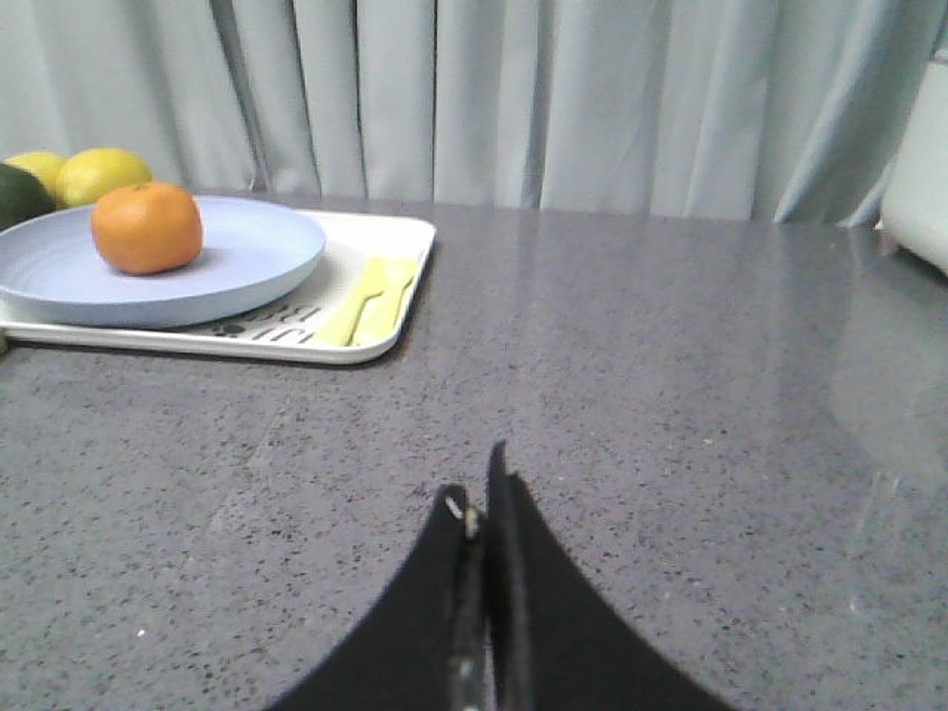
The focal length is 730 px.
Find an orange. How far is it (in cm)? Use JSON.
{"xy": [145, 225], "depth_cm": 49.9}
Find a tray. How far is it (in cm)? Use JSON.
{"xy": [274, 332], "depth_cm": 46.7}
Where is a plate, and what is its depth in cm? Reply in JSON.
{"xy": [261, 251], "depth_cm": 58.1}
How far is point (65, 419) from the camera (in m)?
0.373
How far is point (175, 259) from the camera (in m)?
0.521
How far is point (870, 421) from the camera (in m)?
0.408
